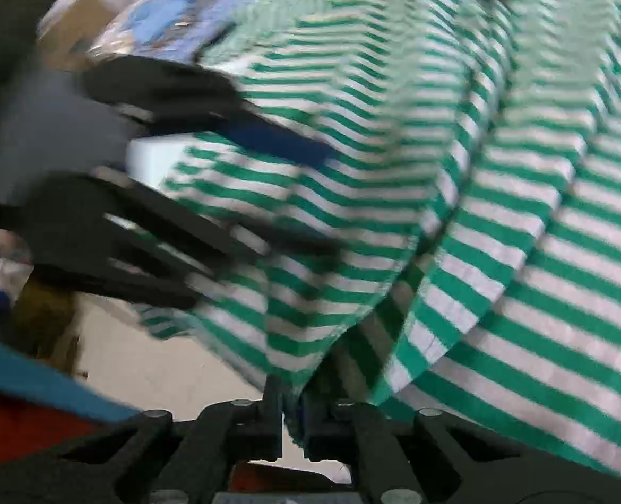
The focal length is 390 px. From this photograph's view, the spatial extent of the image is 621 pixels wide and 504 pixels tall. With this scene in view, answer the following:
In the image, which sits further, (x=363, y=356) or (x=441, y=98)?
(x=441, y=98)

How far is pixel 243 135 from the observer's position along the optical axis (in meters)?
0.203

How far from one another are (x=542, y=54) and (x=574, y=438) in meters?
0.240

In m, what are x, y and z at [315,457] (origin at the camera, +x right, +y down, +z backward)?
(0.002, 0.050, -0.088)

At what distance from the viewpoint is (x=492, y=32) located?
0.783 feet

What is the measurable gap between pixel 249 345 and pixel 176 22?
2.603 feet

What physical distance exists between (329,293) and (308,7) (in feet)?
1.229

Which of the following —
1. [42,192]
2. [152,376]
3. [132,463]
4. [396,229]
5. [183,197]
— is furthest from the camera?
[152,376]

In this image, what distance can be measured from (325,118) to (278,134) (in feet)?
0.253

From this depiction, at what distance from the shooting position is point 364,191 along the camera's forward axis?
23.7 centimetres

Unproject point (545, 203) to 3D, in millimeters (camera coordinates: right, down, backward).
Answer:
(121, -27, -178)

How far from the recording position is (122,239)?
0.481 ft

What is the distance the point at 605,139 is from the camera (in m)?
0.181

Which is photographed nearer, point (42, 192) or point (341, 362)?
point (42, 192)

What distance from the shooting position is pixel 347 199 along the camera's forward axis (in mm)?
240

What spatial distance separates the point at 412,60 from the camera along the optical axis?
0.260 metres

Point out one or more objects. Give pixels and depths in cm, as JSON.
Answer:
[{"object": "shirt", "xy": [475, 209], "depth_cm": 19.6}]

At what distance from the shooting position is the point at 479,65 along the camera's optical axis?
0.762 feet
